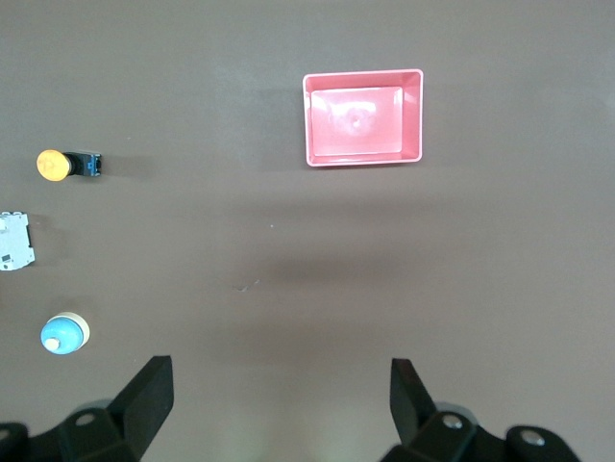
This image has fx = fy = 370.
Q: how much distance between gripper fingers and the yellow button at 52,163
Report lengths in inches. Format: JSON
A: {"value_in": 18}
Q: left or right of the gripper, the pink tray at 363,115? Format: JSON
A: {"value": "right"}
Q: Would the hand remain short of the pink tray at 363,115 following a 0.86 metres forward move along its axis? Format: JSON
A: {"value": false}
